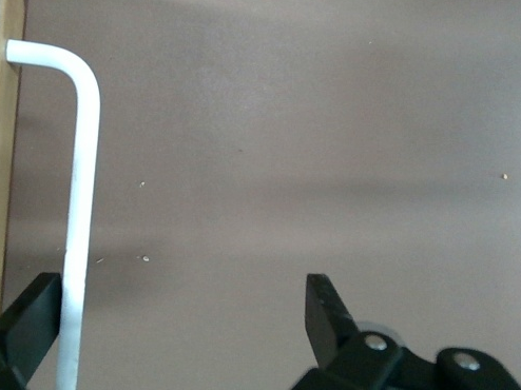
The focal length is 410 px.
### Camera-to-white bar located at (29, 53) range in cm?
13.4 centimeters

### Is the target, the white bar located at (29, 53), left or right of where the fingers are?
left

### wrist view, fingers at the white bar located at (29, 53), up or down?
up

